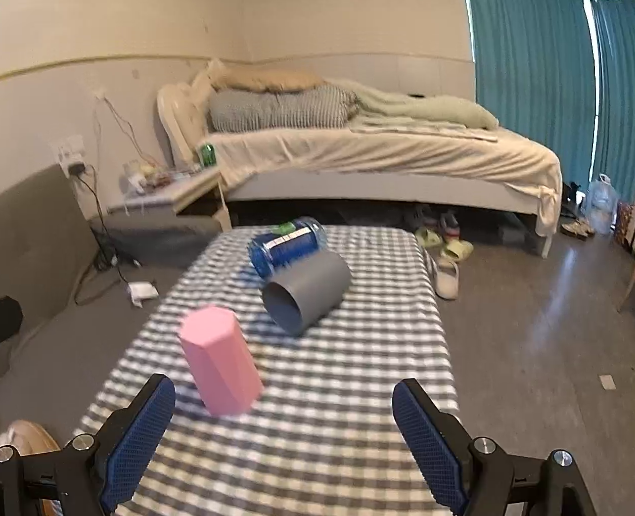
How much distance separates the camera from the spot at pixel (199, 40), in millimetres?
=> 1751
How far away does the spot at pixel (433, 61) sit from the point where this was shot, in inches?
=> 93.5
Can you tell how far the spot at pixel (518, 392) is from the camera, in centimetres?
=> 78.2
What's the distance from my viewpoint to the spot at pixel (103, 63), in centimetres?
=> 99.9
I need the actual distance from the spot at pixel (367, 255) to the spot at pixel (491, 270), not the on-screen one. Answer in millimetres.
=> 1169
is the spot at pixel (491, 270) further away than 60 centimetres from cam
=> Yes.
